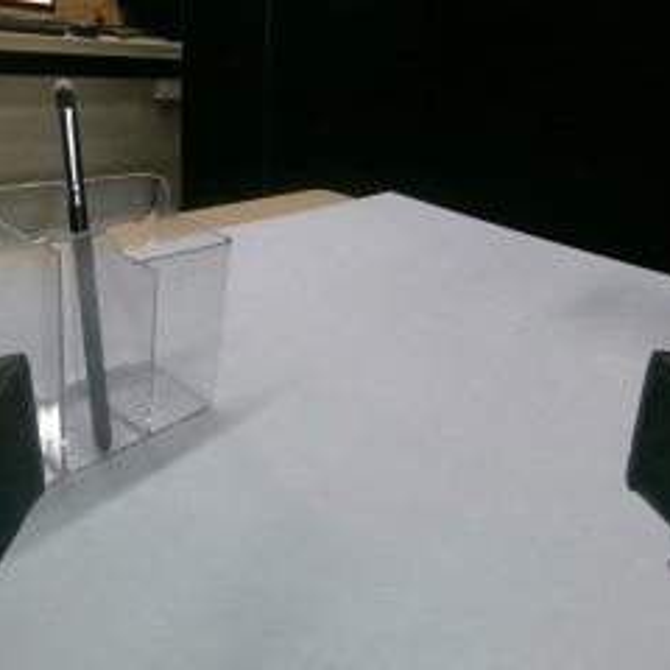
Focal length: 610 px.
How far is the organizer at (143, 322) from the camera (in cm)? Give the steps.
True span ~ 11.5 cm
Opposite edges: (32, 186), (60, 475)
Apparent span = sqrt((60 - 32)**2 + (475 - 186)**2) = 290 px
Depth = focal length * true span / apparent span = 610 * 11.5 / 290 = 24.2 cm
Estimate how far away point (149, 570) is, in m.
0.209
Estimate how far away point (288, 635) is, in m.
0.195
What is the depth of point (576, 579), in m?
0.233
